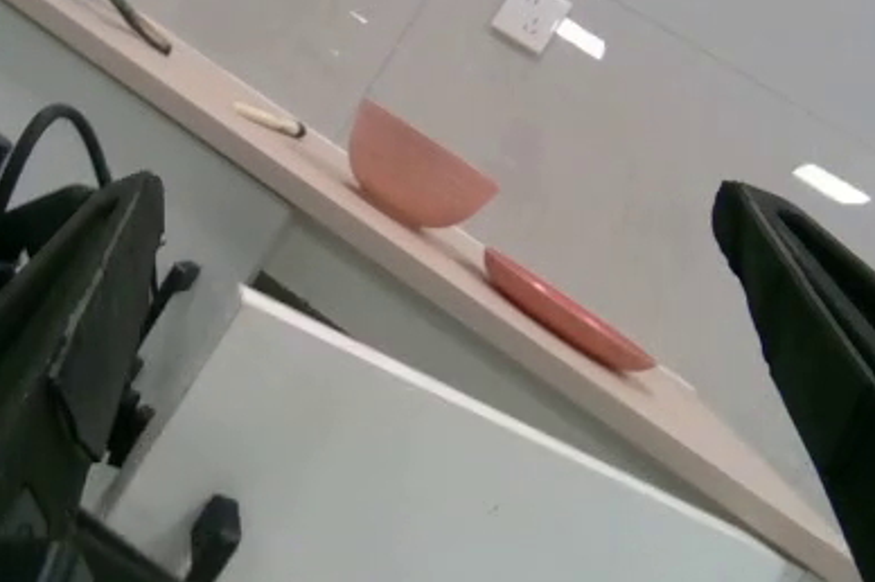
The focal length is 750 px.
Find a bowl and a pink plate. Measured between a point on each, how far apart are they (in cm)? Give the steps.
Bowl: pixel (420, 183), depth ≈ 61.3 cm
Pink plate: pixel (531, 294), depth ≈ 57.0 cm
Offset in the image plane ≈ 12.0 cm
Depth offset = 61.3 - 57.0 = 4.3 cm
Straight-line distance = √(offset in the image plane² + depth offset²) = √(12.0² + 4.3²) = 12.7 cm
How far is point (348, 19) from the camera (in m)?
1.114
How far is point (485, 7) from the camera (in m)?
1.067
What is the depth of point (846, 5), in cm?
96.0
